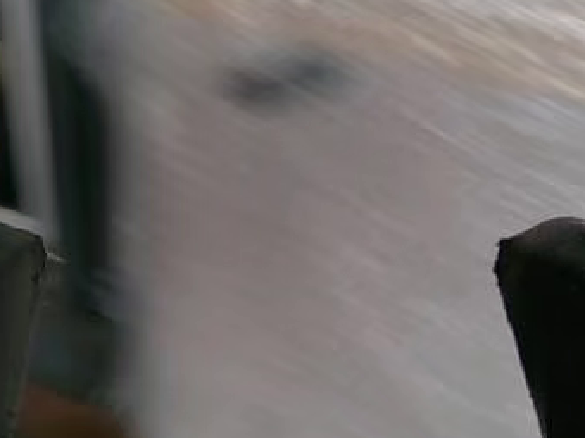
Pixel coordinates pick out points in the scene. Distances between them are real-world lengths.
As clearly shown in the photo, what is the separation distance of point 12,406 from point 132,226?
0.29m

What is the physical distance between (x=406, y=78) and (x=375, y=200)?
2.17 inches

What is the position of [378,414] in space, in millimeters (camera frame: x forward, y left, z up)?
(350, -42, -96)

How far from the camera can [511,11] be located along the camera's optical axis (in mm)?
269

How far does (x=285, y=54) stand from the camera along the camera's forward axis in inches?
11.90

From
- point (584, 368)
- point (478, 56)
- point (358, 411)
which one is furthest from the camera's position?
point (358, 411)

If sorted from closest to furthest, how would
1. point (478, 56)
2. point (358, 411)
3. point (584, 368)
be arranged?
1. point (584, 368)
2. point (478, 56)
3. point (358, 411)

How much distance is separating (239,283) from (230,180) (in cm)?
5.5

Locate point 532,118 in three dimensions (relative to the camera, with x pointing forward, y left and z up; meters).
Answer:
(0.280, -0.092, 0.039)

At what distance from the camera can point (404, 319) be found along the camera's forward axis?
32.8 centimetres

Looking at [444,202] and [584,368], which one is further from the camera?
[444,202]

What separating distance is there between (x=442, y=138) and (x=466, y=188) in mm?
23

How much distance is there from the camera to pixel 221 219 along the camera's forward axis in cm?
34.4

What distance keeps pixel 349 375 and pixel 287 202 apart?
0.09 meters

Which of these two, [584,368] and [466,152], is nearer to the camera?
[584,368]

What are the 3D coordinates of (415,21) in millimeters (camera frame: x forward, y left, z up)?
(280, -48, 78)

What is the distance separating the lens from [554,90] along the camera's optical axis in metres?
0.27

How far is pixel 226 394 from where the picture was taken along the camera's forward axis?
38.4cm

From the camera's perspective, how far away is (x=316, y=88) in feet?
0.99

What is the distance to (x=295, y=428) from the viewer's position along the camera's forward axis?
0.37m

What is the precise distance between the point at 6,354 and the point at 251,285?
0.27 m

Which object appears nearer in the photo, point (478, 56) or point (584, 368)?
point (584, 368)

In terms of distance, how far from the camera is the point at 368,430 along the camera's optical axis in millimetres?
355
